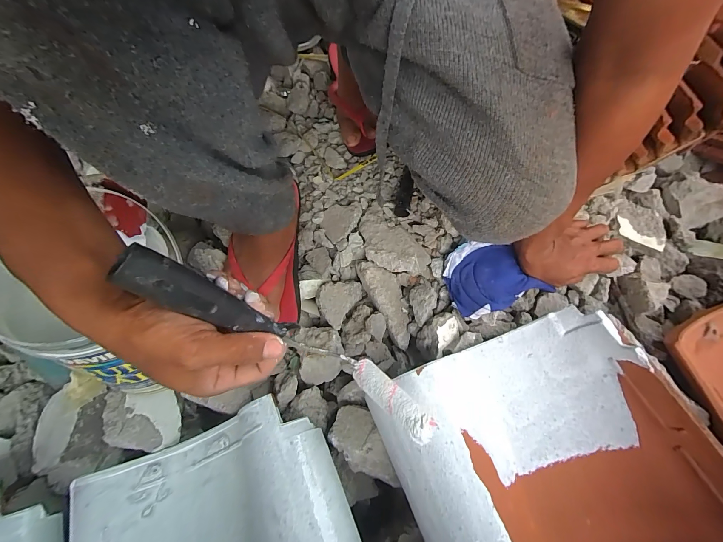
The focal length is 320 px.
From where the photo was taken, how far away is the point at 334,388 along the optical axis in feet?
1.650

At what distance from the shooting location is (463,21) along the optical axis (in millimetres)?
242

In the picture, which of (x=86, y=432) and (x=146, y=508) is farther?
(x=86, y=432)

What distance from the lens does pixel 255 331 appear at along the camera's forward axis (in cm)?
24.2

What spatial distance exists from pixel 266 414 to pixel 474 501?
26.4 cm

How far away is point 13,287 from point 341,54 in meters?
0.536

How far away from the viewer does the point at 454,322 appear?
457 millimetres

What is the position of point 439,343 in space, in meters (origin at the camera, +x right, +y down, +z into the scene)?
(0.109, 0.102, 0.444)

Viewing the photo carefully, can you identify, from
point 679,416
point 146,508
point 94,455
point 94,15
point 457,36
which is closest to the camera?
point 94,15

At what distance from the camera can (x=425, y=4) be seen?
23.4 cm

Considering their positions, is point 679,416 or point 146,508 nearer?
point 679,416

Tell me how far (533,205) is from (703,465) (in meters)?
0.322

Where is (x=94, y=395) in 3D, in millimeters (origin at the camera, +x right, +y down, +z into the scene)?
(-433, 202, 513)

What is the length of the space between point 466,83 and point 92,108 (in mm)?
245

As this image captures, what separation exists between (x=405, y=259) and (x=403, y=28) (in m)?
0.288

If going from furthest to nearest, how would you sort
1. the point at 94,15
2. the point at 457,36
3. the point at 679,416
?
the point at 679,416, the point at 457,36, the point at 94,15

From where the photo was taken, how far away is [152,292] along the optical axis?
19.3 centimetres

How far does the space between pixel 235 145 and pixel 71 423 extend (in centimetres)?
54.3

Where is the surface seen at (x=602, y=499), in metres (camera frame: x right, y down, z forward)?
(0.266, 0.252, 0.349)

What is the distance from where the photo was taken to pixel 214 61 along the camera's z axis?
7.35 inches

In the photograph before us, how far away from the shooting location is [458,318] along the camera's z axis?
463 mm

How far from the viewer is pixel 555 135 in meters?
0.264

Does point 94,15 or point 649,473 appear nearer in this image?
point 94,15
